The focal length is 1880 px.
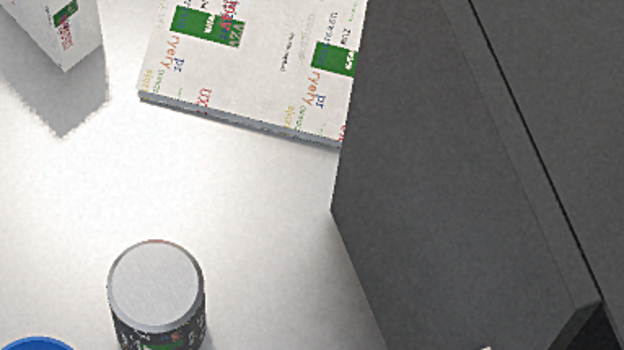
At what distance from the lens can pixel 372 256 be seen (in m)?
1.325

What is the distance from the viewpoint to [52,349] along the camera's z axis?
1.376m

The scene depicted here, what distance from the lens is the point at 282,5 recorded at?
1.465 metres

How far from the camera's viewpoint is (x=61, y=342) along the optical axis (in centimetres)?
137.1

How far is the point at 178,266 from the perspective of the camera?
1.288 m

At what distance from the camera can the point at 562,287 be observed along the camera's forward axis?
2.855ft

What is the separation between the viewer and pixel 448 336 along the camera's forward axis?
1.164 metres

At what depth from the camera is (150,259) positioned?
1289 mm
